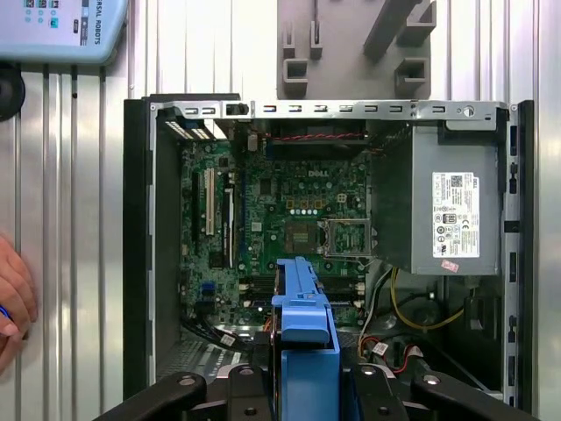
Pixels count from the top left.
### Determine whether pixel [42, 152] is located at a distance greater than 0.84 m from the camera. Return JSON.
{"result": false}

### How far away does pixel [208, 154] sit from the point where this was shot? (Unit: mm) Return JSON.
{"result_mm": 460}

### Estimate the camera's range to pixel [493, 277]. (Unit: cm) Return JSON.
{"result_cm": 32.5}

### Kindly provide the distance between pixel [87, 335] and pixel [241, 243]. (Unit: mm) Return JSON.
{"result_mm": 263}

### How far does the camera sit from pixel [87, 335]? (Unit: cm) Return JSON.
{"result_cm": 48.1}

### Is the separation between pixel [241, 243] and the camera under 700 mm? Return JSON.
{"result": true}

